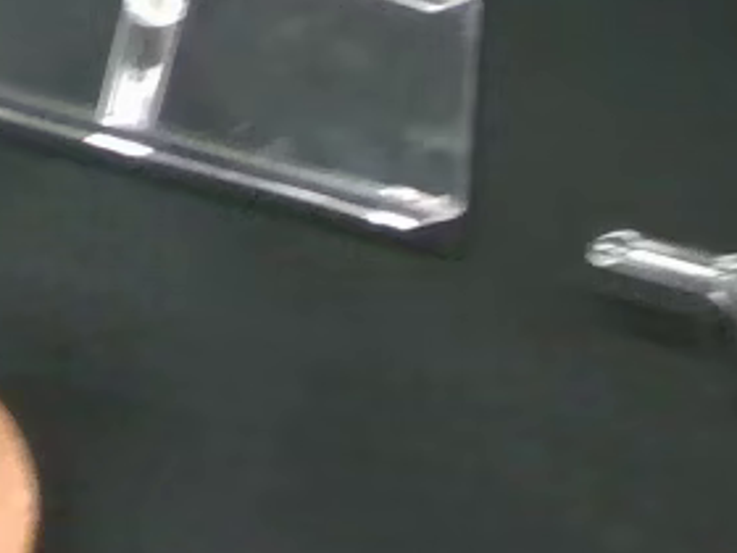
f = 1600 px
**Question:** Find the distance between the point at (588, 77) and the camera. Use inches.
**Answer:** 20.3

**Question:** How far into the scene is the point at (490, 11), counting from the camera in inches?
**Answer:** 20.5

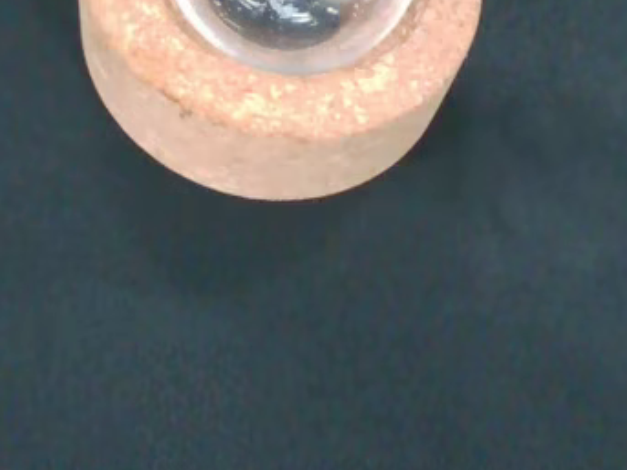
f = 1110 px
**Question:** Find the distance between the point at (103, 99) and the camera. Use inches.
**Answer:** 8.9

**Question:** How far into the scene is the point at (26, 297), counting from the camera in inches?
**Answer:** 8.3

